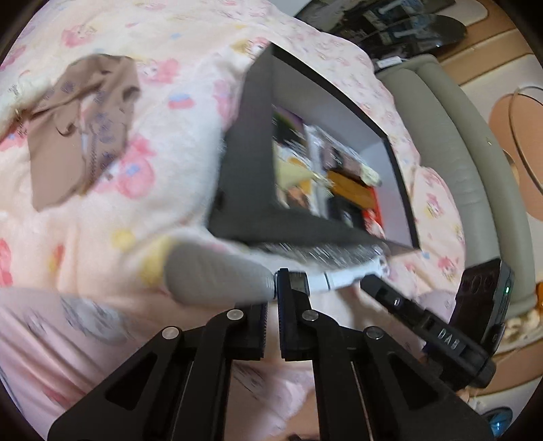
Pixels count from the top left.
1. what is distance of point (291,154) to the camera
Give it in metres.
About 0.243 metres from the camera.
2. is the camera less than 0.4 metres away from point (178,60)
Yes.
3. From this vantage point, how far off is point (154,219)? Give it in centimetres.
It's 13.9 centimetres away.
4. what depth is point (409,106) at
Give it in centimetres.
Its depth is about 86.4 centimetres.
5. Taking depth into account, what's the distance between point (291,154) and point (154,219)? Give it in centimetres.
~17.3 centimetres
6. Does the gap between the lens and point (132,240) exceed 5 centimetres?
Yes.
